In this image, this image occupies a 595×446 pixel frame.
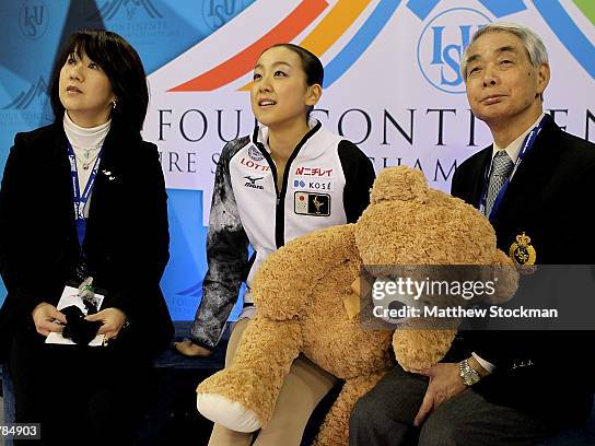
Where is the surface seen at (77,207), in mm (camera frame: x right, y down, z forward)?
(-706, -51, 2276)

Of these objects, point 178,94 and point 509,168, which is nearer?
point 509,168

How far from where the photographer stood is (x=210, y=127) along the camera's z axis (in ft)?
11.1

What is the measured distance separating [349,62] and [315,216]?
1.18 m

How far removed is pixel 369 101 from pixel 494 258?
165 centimetres

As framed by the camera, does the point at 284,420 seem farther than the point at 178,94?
No

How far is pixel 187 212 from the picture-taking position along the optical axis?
11.4 feet

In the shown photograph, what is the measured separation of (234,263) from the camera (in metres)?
2.39

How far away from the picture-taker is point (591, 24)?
2.88 meters

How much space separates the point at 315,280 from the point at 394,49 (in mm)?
1654

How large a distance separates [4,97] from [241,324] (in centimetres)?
233

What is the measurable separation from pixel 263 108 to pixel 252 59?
1.17 m

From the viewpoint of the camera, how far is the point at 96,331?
7.04 ft

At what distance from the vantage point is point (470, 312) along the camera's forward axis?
1690 mm

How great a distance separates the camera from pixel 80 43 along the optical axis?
2328 mm

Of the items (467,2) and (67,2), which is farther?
(67,2)

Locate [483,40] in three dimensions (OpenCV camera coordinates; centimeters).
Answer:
(51, -50, 195)

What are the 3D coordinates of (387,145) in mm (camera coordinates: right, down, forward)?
(401, -343, 3153)

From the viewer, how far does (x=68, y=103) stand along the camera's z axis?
2.29 metres

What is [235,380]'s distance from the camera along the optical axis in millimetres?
1642

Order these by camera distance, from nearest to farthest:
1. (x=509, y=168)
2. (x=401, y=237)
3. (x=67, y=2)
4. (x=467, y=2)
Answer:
1. (x=401, y=237)
2. (x=509, y=168)
3. (x=467, y=2)
4. (x=67, y=2)

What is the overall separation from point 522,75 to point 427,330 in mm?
782

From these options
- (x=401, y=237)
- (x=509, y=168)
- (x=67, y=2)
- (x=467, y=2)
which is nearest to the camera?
(x=401, y=237)
